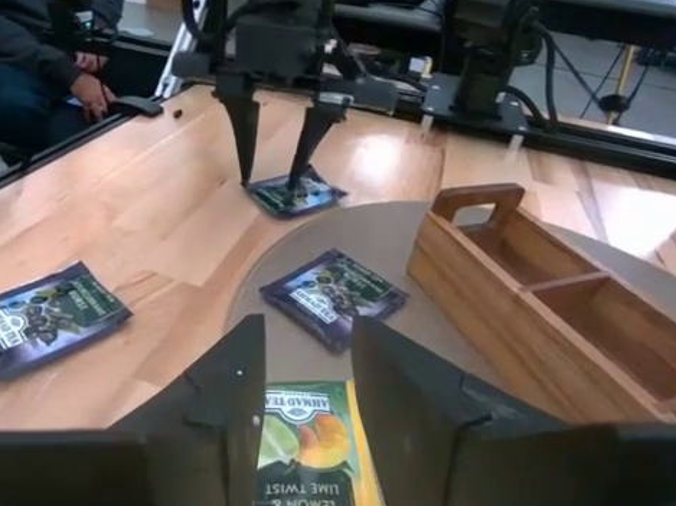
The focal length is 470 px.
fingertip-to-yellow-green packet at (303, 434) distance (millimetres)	120
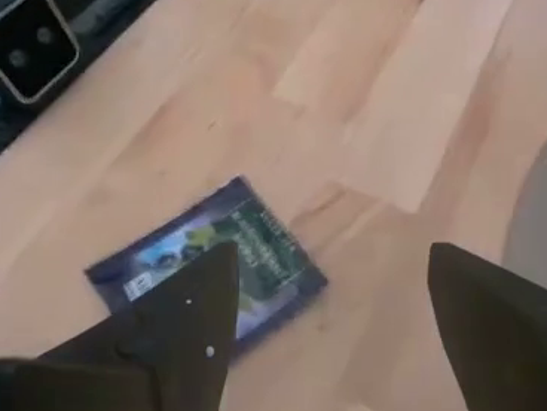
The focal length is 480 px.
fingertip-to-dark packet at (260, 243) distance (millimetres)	92
